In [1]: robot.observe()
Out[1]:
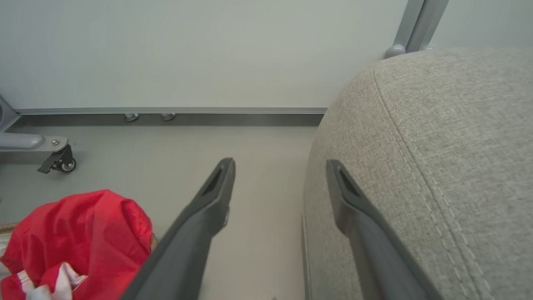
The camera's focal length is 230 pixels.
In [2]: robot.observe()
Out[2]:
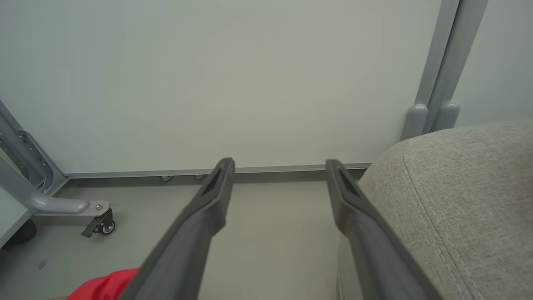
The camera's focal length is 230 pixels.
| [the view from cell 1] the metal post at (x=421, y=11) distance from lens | 40.5cm |
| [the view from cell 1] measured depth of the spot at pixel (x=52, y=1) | 40.0cm |
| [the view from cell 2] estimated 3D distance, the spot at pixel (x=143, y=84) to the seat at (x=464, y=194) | 54.2cm |
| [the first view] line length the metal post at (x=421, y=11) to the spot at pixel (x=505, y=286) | 48.9cm |
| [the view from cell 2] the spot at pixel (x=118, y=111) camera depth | 52.6cm |
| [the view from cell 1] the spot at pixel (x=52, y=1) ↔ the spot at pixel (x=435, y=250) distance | 64.4cm |
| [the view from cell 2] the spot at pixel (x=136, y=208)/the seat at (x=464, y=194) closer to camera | the seat at (x=464, y=194) |
